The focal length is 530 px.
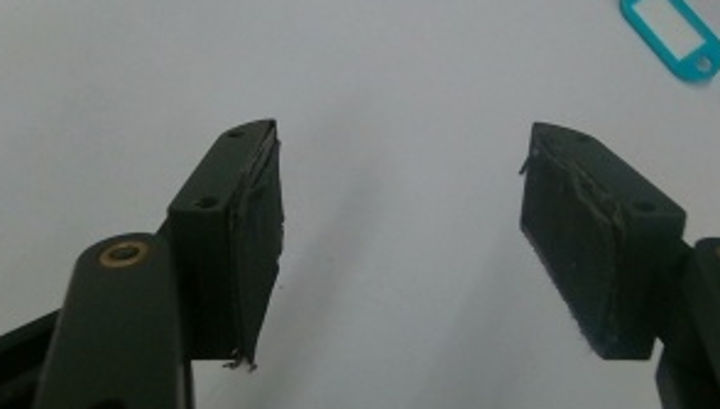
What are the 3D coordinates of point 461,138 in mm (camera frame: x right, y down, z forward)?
(34, -22, 178)

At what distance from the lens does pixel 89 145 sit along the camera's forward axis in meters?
0.157

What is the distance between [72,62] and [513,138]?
145mm

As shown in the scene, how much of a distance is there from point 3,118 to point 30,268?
0.151 feet

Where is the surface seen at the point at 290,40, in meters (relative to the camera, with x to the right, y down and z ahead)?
(-0.023, -0.056, 0.178)

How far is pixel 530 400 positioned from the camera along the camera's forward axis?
15.6 cm

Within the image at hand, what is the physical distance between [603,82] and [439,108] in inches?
2.63

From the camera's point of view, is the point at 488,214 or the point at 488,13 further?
the point at 488,13

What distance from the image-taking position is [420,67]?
0.183 meters

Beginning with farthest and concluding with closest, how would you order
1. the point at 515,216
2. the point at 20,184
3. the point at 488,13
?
the point at 488,13, the point at 515,216, the point at 20,184

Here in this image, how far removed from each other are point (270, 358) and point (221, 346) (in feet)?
0.228

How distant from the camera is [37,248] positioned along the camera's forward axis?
147 millimetres

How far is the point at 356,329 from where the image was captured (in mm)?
154

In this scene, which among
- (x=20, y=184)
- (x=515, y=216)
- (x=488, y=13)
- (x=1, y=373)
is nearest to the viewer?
(x=1, y=373)

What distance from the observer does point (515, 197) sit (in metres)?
0.174

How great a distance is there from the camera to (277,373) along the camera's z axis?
0.147 metres

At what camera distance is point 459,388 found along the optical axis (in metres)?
0.154

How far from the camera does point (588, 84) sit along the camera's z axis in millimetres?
192

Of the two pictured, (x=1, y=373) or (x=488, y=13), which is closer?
(x=1, y=373)

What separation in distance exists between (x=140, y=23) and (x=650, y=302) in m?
0.165

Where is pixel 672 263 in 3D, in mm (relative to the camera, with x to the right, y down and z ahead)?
(45, 8, 75)

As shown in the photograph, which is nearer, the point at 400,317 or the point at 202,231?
the point at 202,231
